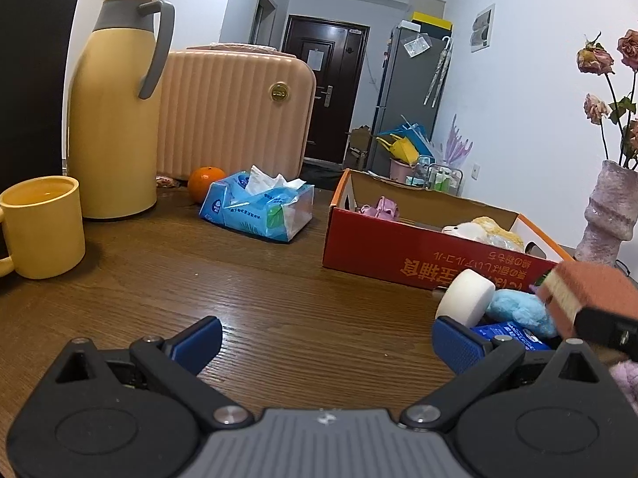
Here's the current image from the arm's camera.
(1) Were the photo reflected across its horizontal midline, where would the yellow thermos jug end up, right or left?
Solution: Left.
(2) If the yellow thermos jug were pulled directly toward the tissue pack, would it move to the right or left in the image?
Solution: Right.
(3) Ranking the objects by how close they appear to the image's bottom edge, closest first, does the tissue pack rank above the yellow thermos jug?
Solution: Yes.
